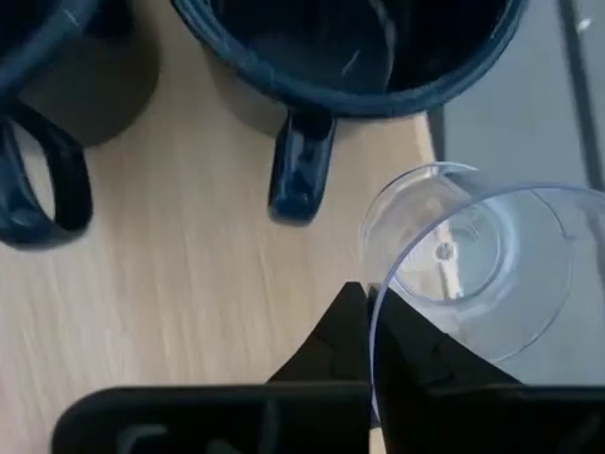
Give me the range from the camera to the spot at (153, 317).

18.4 centimetres

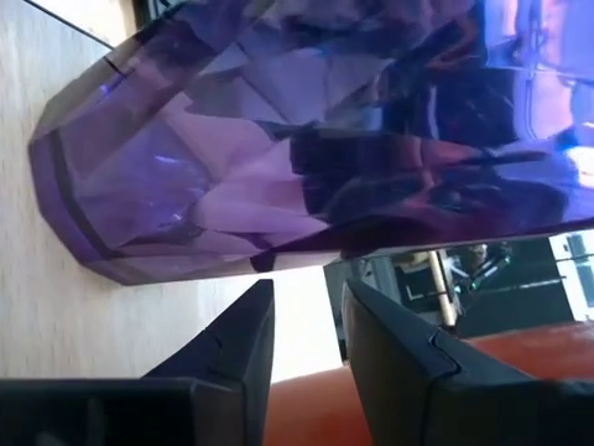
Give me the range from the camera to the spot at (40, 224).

9.7 centimetres

